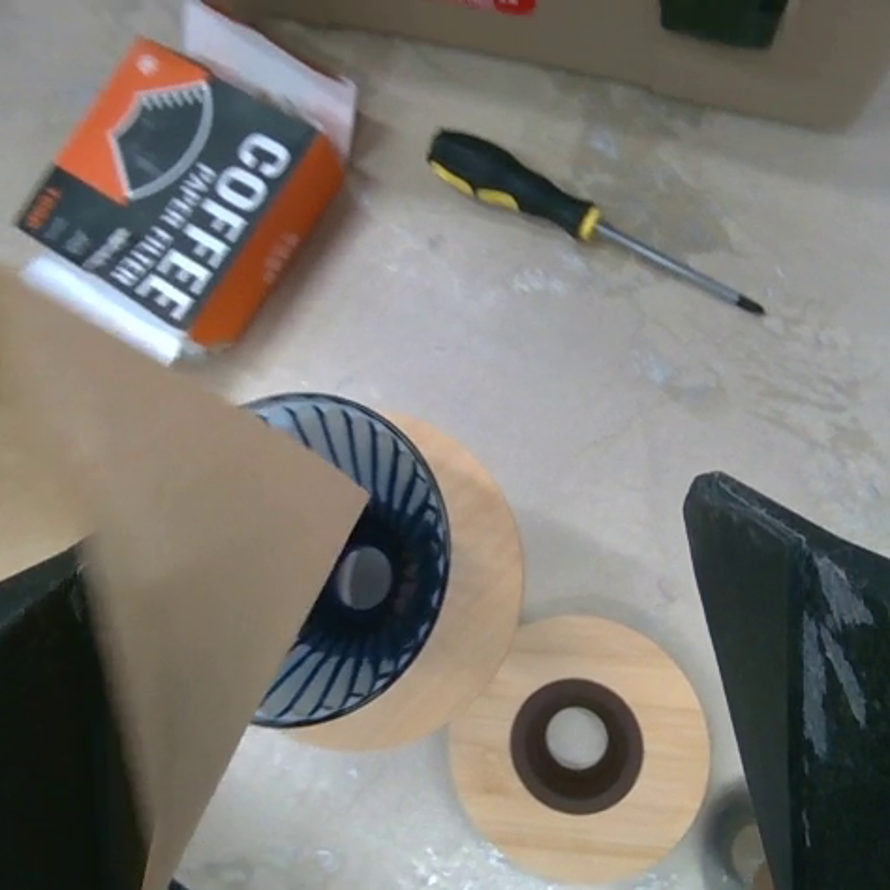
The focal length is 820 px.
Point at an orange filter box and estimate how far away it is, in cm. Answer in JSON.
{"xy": [181, 198], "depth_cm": 43.6}
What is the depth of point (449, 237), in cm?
46.3
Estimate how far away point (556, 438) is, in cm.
43.1
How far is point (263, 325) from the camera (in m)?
0.472
